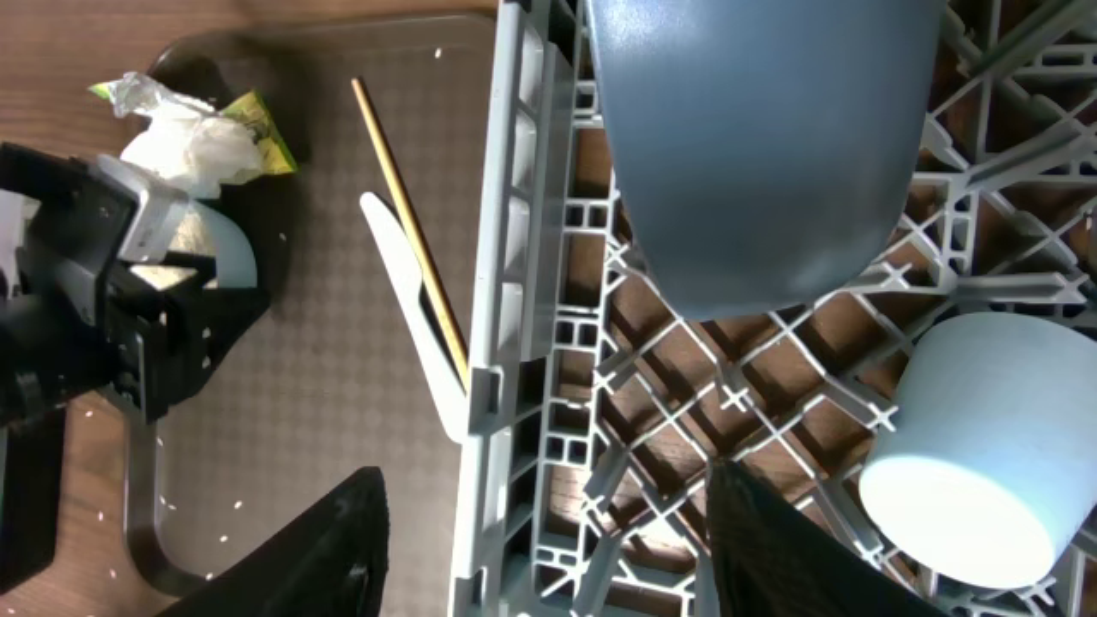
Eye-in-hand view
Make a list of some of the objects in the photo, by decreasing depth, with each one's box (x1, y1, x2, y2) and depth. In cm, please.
1. gray tray: [125, 15, 494, 615], 37.8 cm
2. crumpled plastic wrapper: [93, 72, 264, 199], 37.4 cm
3. white plastic knife: [360, 192, 468, 444], 35.6 cm
4. wooden chopstick: [351, 77, 470, 392], 34.8 cm
5. white dish rack: [451, 0, 1097, 615], 33.3 cm
6. white cup: [860, 312, 1097, 590], 18.2 cm

